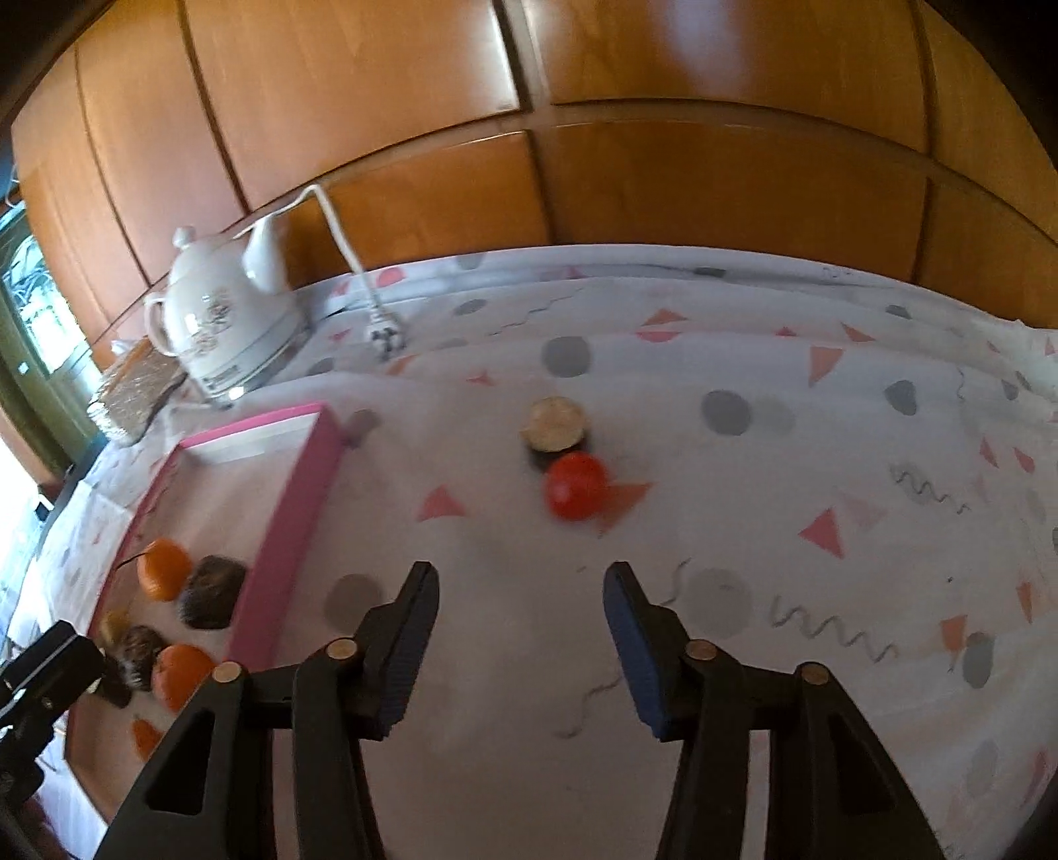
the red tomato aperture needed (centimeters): 2.7
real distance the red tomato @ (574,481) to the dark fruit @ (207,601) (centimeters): 18.9
